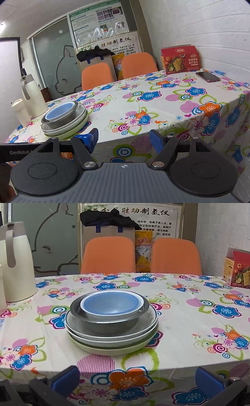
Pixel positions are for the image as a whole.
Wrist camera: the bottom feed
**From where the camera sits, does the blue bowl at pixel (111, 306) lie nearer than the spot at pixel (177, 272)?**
yes

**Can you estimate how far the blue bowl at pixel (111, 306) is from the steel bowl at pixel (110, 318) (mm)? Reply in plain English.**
Going straight from the steel bowl at pixel (110, 318) to the blue bowl at pixel (111, 306) covers 95 millimetres.

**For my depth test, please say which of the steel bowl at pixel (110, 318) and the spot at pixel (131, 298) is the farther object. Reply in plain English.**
From the camera's viewpoint, the farther of the steel bowl at pixel (110, 318) and the spot at pixel (131, 298) is the spot at pixel (131, 298).

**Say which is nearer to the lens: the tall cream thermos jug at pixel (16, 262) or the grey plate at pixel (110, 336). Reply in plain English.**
Between the grey plate at pixel (110, 336) and the tall cream thermos jug at pixel (16, 262), the nearer to the camera turns out to be the grey plate.

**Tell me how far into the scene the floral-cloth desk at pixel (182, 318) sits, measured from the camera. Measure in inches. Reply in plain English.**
The camera sees the floral-cloth desk at pixel (182, 318) at a depth of 15.8 inches.

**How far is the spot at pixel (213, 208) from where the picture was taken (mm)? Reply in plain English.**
The estimated depth of the spot at pixel (213, 208) from the camera is 1129 millimetres.

